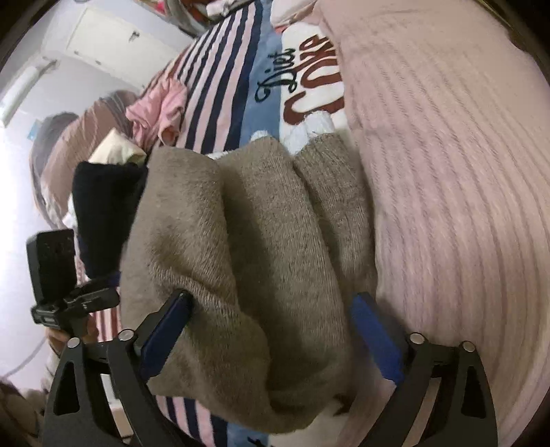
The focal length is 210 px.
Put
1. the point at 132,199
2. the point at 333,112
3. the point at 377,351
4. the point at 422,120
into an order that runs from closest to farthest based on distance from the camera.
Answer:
the point at 377,351
the point at 422,120
the point at 333,112
the point at 132,199

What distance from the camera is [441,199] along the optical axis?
0.272ft

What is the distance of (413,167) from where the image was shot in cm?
10.3

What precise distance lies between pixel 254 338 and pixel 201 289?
1.64 inches

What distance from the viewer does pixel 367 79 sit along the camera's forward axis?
140 millimetres

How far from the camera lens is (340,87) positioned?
19.6cm

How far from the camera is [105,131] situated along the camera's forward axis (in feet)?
1.640

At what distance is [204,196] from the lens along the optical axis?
132 millimetres

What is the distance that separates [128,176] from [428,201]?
515mm

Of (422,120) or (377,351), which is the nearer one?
(377,351)

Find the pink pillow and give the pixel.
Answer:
[447,165]

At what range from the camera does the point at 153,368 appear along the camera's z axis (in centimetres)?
6.1

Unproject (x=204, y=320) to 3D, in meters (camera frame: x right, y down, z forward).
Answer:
(-0.035, 0.047, 0.102)

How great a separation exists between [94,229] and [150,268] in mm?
443

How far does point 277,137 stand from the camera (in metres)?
0.239

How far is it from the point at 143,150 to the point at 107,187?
0.150 meters

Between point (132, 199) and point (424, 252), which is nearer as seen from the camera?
point (424, 252)

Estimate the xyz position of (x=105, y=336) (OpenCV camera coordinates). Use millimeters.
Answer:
(-551, 345, 482)
